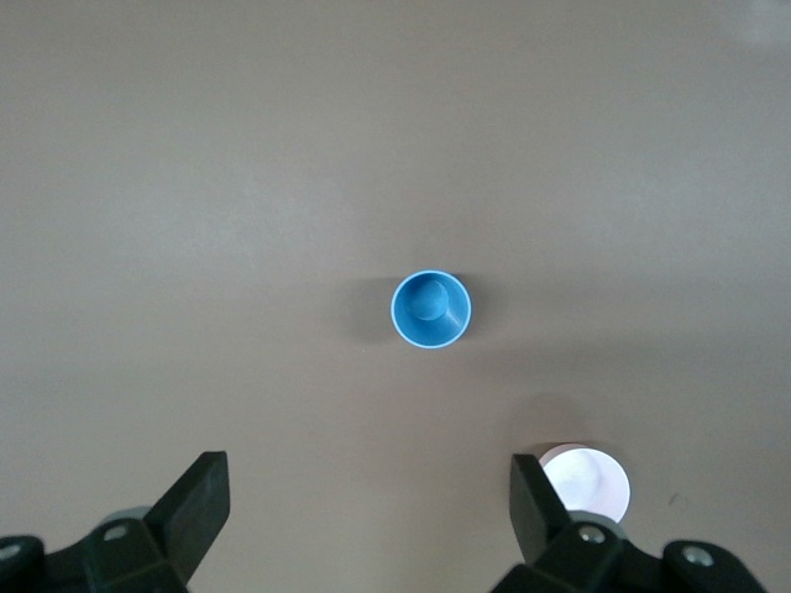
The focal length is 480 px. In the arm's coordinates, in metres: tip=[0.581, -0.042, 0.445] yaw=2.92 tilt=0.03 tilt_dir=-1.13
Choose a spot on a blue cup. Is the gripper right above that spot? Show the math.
Blue cup: at (433, 305)
Spot straight below the gripper: (397, 326)
Offset right in the image ≈ 0.045 m
Offset up in the image ≈ 0.028 m
Image right, in the arm's axes = (cos(yaw), sin(yaw)) = (cos(2.92), sin(2.92)) = (-0.976, 0.220)
Image up, in the arm's axes = (-sin(yaw), cos(yaw)) = (-0.220, -0.976)
Move = offset right * image right + offset up * image up = 0.045 * (-0.976, 0.220) + 0.028 * (-0.220, -0.976) = (-0.050, -0.017) m
New position = tip + move = (0.581, -0.042) + (-0.050, -0.017) = (0.531, -0.059) m
Length of the move = sqrt((-0.050)^2 + (-0.017)^2) = 0.053 m
Lined up (within 0.02 m)? 0.053 >= 0.02, so no
